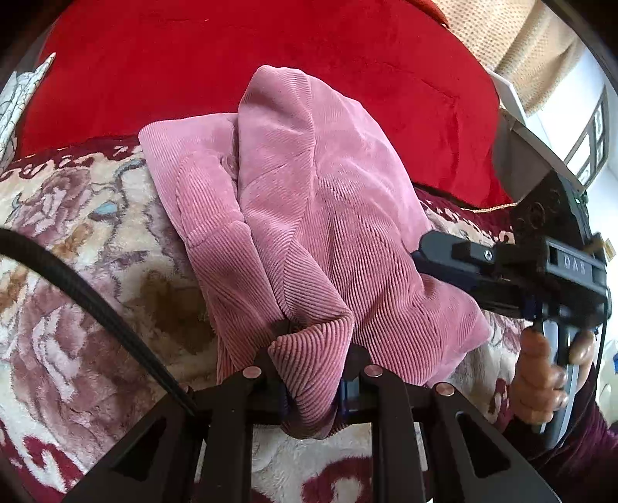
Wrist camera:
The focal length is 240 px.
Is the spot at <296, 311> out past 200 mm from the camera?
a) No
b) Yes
a

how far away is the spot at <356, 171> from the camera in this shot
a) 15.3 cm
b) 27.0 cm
a

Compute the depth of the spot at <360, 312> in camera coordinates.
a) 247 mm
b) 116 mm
b

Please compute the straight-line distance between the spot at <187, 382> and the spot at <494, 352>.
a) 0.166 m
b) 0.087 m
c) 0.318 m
c

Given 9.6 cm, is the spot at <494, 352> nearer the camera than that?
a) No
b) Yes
a

